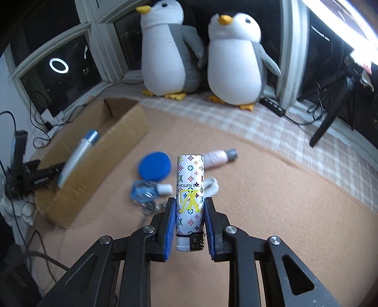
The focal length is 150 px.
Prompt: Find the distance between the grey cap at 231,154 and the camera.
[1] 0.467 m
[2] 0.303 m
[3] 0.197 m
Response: 3

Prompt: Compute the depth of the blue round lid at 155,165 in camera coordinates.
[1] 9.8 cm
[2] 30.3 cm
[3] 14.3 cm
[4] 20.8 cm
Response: 4

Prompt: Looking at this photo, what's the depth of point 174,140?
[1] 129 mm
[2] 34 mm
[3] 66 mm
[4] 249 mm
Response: 4

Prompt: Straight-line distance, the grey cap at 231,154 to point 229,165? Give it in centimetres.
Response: 1.6 cm

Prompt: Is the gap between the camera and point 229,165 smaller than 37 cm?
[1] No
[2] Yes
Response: 2

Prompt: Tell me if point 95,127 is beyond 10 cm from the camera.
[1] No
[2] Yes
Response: 2

